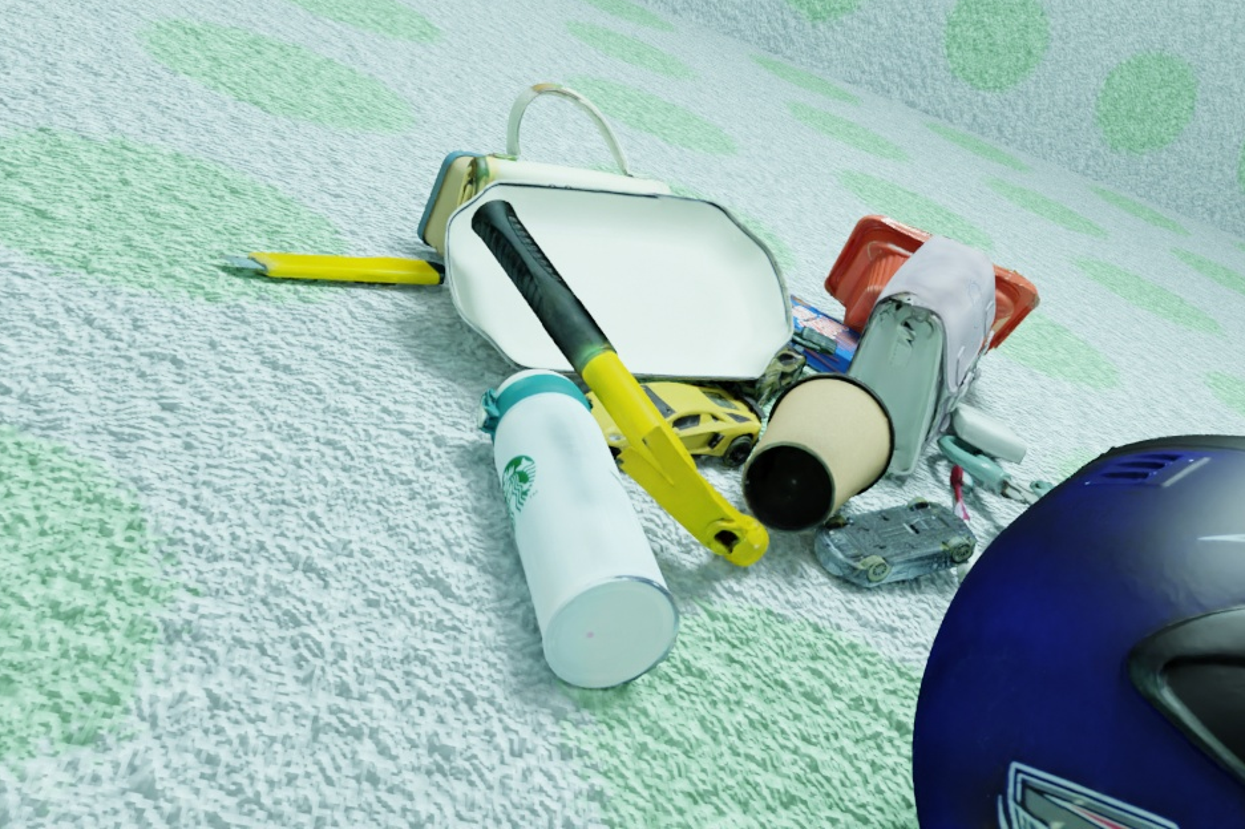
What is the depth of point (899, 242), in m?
1.132
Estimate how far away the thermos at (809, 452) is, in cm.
81.5
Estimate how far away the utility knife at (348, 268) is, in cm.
88.4
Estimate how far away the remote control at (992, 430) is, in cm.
106.3
